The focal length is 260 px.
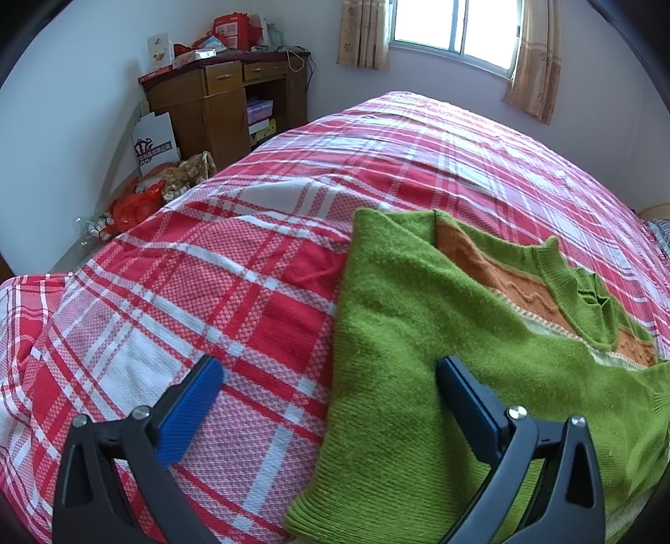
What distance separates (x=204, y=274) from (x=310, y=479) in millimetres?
117

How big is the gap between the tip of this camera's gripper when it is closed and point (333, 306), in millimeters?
25

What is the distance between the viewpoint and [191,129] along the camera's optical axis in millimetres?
1053

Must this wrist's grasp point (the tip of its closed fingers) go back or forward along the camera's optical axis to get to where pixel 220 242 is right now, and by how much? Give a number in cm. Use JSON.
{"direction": "forward", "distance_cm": 2.2}

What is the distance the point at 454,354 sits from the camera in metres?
0.104

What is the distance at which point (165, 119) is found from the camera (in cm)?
100.2

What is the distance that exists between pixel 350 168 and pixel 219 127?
1.273m

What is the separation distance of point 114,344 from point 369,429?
0.453 feet

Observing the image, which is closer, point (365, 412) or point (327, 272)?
point (365, 412)

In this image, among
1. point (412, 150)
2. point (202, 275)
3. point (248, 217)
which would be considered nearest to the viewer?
point (202, 275)

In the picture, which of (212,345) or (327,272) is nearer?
(212,345)

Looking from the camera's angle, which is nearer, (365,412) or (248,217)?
(365,412)

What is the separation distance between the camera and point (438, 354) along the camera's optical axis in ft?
0.341

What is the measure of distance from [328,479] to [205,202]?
0.666 ft

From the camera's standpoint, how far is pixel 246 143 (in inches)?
52.39

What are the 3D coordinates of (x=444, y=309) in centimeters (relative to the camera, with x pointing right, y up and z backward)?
(5.7, -1.2, -11.5)

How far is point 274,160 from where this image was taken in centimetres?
25.5

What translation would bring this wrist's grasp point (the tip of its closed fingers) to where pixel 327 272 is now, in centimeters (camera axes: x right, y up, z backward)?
(0.0, 4.1, -0.6)

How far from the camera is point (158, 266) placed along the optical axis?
142 mm

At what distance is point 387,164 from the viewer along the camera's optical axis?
0.239m

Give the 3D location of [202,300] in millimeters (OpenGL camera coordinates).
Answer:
(-66, -8, -125)

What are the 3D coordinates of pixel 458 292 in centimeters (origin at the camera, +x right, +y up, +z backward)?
(6.6, -0.4, -11.6)

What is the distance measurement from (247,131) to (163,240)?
147.2 cm

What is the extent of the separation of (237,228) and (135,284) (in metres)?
0.080

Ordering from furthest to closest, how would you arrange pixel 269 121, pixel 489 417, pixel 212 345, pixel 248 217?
pixel 269 121
pixel 248 217
pixel 212 345
pixel 489 417

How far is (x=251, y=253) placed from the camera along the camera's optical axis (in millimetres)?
146

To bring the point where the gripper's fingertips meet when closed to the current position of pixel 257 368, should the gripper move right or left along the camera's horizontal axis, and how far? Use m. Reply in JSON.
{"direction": "left", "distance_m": 0.030}
